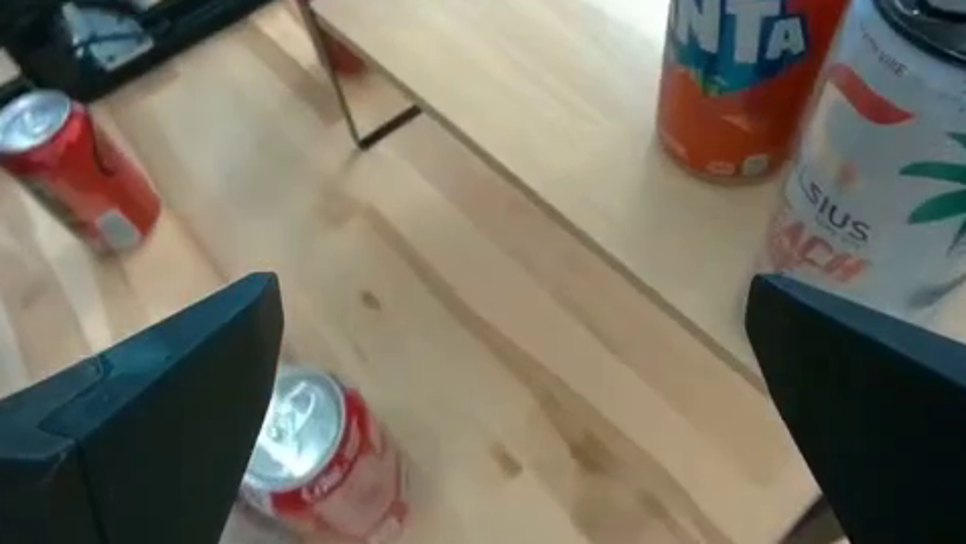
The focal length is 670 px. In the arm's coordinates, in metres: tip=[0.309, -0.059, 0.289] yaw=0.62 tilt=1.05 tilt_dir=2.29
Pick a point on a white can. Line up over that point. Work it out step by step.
White can: pixel (960, 141)
Going straight down, the gripper lands: below the picture
Error right in the picture: about 0.091 m
Error up in the picture: about 0.042 m
Picture right, in the arm's axes = (cos(yaw), sin(yaw)) = (cos(0.62), sin(0.62)) = (0.814, 0.581)
Picture up, in the arm's axes = (-sin(yaw), cos(yaw)) = (-0.581, 0.814)
Move = error right * picture right + error up * picture up = 0.091 * (0.814, 0.581) + 0.042 * (-0.581, 0.814) = (0.050, 0.087) m
Goal = tip + move = (0.309, -0.059) + (0.050, 0.087) = (0.359, 0.028) m
Length of the move = sqrt(0.050^2 + 0.087^2) = 0.100 m
Lined up before moving (within 0.02 m)? 0.100 >= 0.02, so no
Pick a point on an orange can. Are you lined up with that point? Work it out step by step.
Orange can: pixel (760, 19)
Going straight down, the gripper lands: below the picture
Error right in the picture: about 0.083 m
Error up in the picture: about 0.140 m
Picture right, in the arm's axes = (cos(yaw), sin(yaw)) = (cos(0.62), sin(0.62)) = (0.814, 0.581)
Picture up, in the arm's axes = (-sin(yaw), cos(yaw)) = (-0.581, 0.814)
Move = error right * picture right + error up * picture up = 0.083 * (0.814, 0.581) + 0.140 * (-0.581, 0.814) = (-0.014, 0.162) m
Goal = tip + move = (0.309, -0.059) + (-0.014, 0.162) = (0.295, 0.103) m
Length of the move = sqrt((-0.014)^2 + 0.162^2) = 0.163 m
Lined up (within 0.02 m)? 0.163 >= 0.02, so no
